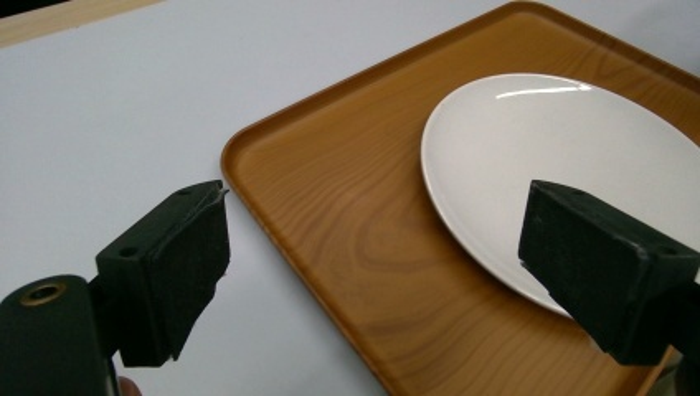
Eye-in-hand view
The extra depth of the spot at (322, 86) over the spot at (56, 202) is 7.5 cm.
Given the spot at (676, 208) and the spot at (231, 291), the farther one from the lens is the spot at (676, 208).
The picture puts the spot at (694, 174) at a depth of 25.0 cm.
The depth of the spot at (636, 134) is 27.2 cm.
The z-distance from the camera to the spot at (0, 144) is 25.8 cm.
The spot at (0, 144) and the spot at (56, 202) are 7.8 cm apart.
